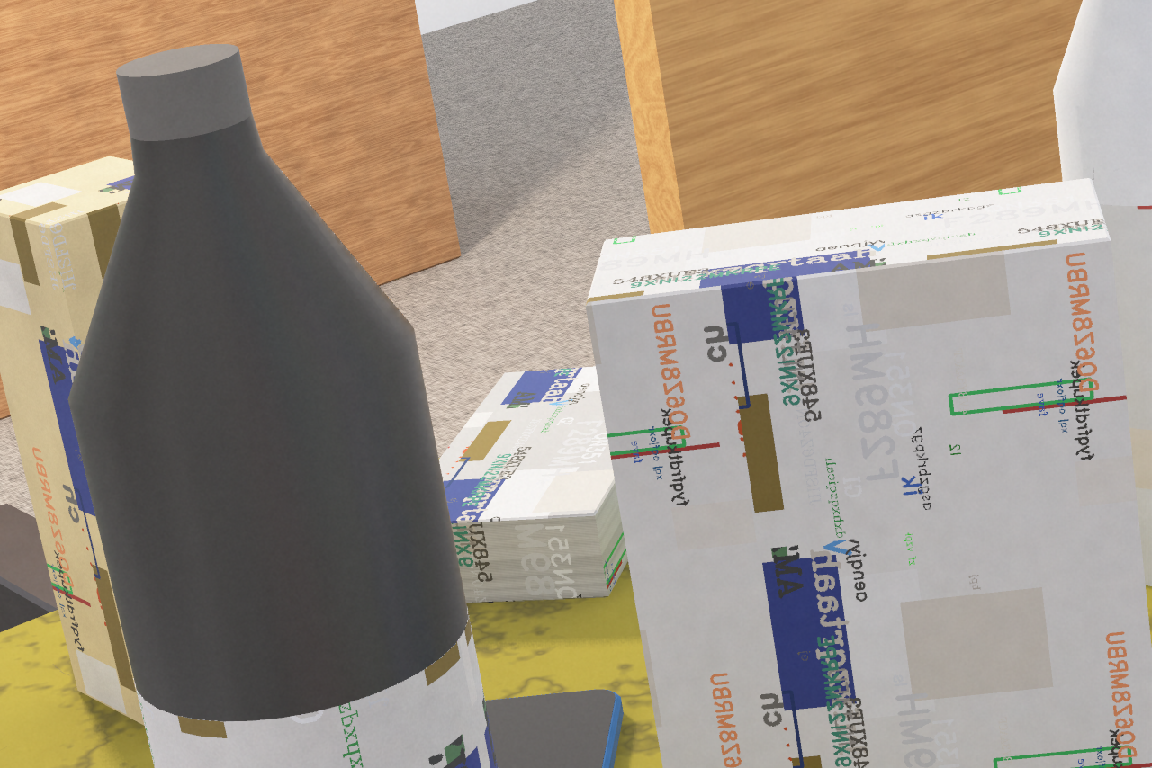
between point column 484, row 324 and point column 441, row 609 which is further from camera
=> point column 484, row 324
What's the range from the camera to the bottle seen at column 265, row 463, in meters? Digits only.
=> 0.64
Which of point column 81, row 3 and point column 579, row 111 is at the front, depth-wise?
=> point column 81, row 3
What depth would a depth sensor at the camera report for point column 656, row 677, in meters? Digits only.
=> 0.80
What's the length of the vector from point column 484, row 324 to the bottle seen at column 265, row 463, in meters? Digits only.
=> 3.46
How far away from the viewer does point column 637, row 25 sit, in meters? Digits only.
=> 2.27
